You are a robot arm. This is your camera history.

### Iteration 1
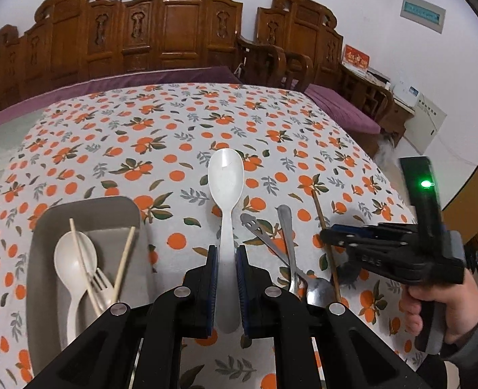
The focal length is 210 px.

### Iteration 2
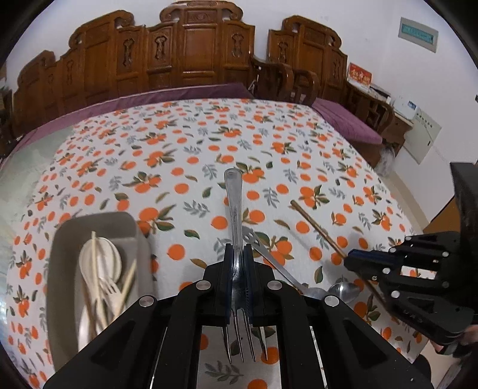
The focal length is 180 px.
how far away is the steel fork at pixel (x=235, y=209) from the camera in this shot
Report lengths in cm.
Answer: 15.3 centimeters
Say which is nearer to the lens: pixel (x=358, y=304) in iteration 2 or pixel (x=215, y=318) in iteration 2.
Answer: pixel (x=215, y=318) in iteration 2
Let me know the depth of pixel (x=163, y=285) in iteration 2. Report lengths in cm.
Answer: 17.8 centimeters
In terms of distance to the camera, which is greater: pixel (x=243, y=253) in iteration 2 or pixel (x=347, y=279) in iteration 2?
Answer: pixel (x=347, y=279) in iteration 2
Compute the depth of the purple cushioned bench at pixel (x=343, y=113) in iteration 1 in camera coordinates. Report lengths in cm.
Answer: 88.9 centimeters
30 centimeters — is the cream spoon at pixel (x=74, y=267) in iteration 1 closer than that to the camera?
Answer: yes
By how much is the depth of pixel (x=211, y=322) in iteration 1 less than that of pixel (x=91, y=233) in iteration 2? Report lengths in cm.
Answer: 10.2 centimeters
